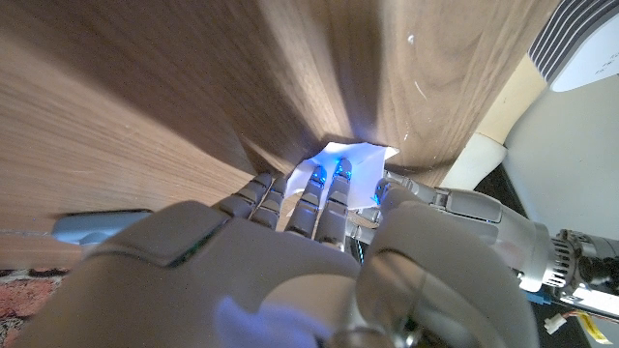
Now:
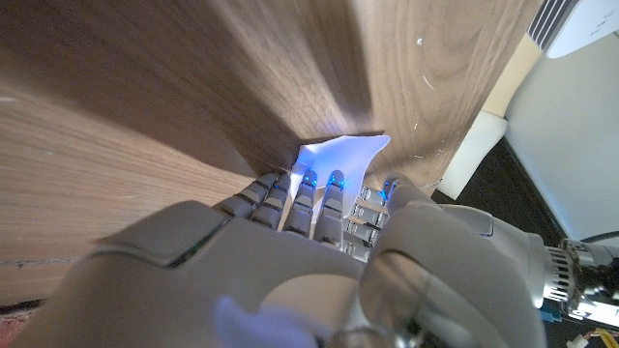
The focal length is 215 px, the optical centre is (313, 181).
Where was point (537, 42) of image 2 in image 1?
[542, 73]
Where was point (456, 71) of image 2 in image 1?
[451, 80]
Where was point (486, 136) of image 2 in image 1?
[483, 161]
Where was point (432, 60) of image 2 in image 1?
[425, 64]
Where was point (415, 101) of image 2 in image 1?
[405, 109]
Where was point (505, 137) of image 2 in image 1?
[503, 164]
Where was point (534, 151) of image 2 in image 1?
[530, 181]
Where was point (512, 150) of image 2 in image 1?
[508, 178]
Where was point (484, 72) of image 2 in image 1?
[481, 86]
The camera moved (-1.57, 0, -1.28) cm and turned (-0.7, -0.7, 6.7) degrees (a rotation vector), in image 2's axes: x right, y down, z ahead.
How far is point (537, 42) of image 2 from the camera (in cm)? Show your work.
In image 1: (542, 73)
Lens distortion: small, but non-square pixels can throw off triangulation
Depth by eye ≈ 63.3 cm
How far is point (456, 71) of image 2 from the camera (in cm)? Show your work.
In image 1: (451, 80)
Lens distortion: small, but non-square pixels can throw off triangulation
Depth by eye ≈ 13.7 cm
